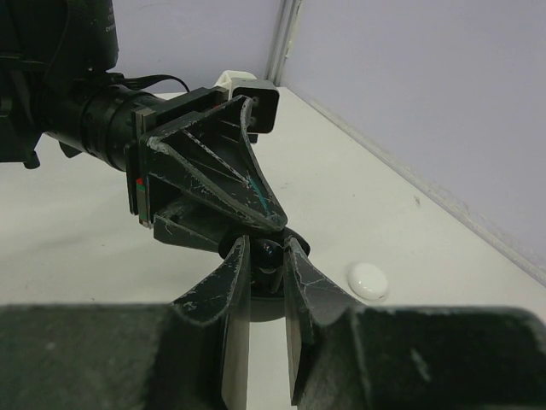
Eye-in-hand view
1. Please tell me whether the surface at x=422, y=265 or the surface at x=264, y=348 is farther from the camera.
That would be the surface at x=422, y=265.
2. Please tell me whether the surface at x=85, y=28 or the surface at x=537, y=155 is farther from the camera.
That would be the surface at x=537, y=155.
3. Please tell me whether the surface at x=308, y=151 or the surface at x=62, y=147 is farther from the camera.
That would be the surface at x=308, y=151.
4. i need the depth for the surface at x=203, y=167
Roughly 18.8 cm from the viewpoint.
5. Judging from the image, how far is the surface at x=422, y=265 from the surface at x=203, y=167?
Just about 38.4 cm.
